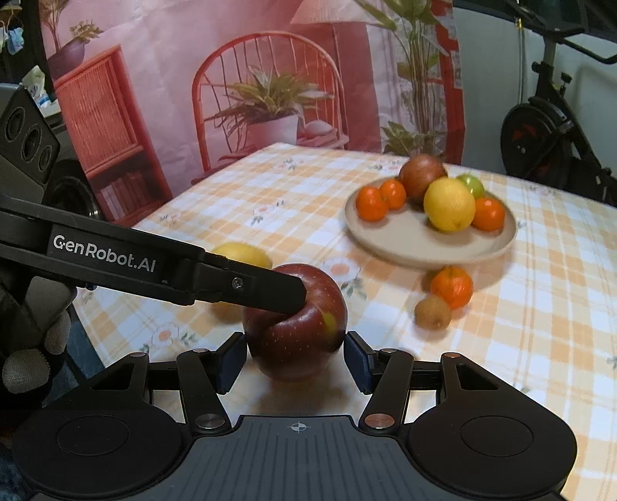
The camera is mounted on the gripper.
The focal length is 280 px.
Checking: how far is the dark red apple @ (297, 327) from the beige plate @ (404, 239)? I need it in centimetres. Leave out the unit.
20.4

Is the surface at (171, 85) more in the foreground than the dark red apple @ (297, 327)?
Nope.

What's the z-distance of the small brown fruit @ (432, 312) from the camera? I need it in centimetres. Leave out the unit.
18.6

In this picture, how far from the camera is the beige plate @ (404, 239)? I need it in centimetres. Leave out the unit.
28.3

